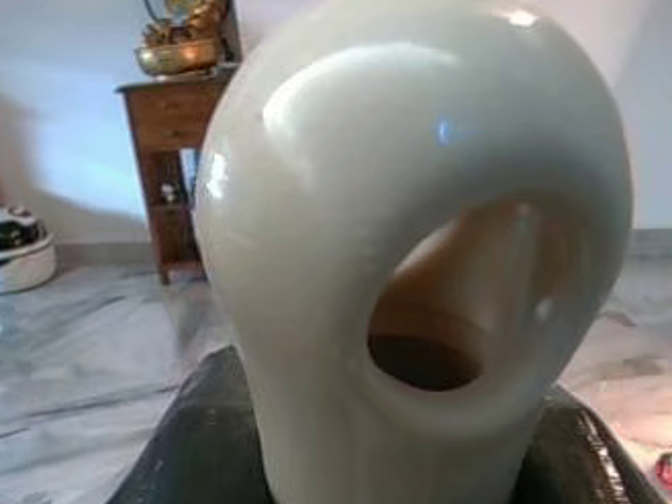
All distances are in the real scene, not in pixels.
- Please give distance of the spot at pixel 240,472 from the spot at pixel 299,454. Round it.
- 1 cm.
- What depth would a depth sensor at the camera report for the spot at pixel 299,454? Round it.
- 6 cm.
- What is the depth value of the spot at pixel 240,472? Round it.
- 7 cm.
- Can you measure the spot at pixel 454,325 to the spot at pixel 401,470? Round it.
- 1 cm.
- For this image, determine the depth of the spot at pixel 493,502. Round it.
- 7 cm.
